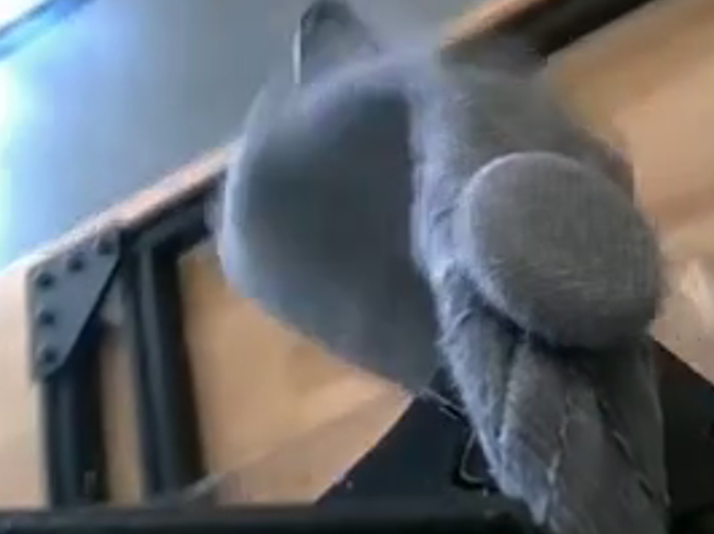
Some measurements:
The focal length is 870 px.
Query: Looking at the top button seen at (554, 242), how wide is it?
Result: It measures about 1.9 centimetres.
Query: please estimate depth for the top button seen at (554, 242)
Result: Approximately 7.3 centimetres.
